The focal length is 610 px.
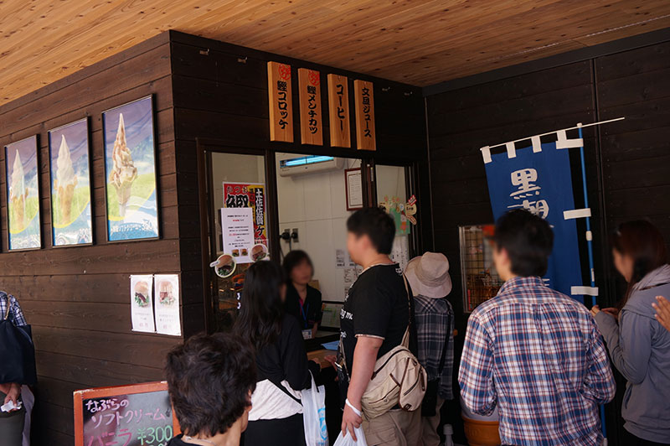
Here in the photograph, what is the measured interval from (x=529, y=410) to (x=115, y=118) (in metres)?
2.88

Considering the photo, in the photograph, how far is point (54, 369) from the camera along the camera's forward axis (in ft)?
14.6

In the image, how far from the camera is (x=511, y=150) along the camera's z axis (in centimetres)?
410

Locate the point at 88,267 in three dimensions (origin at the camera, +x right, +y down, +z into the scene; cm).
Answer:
(-161, 29, 399)

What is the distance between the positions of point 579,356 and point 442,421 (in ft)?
9.39

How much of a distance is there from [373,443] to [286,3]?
2126 millimetres

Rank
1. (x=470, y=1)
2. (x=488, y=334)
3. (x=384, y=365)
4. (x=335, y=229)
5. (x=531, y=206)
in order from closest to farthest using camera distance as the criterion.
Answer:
(x=488, y=334)
(x=384, y=365)
(x=470, y=1)
(x=531, y=206)
(x=335, y=229)

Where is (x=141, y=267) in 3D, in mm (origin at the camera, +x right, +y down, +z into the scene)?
(-1115, 254, 3535)

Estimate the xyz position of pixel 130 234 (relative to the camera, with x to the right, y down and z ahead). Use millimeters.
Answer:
(-1205, 67, 3602)

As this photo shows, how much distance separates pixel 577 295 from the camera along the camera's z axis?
385 centimetres

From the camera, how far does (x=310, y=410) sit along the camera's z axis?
8.76ft

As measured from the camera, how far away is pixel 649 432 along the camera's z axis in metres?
2.48

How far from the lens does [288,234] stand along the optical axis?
539 centimetres

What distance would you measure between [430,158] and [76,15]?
2.76 meters

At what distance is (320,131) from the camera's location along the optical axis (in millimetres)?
4004

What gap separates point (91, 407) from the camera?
274cm

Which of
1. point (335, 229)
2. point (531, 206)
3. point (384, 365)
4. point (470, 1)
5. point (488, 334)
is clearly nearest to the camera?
point (488, 334)

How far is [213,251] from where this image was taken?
11.4ft

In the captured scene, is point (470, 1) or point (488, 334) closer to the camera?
point (488, 334)

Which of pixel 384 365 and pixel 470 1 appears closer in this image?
pixel 384 365

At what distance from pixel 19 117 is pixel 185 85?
2.19 m

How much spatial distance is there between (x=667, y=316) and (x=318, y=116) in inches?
94.7

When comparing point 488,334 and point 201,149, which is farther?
point 201,149
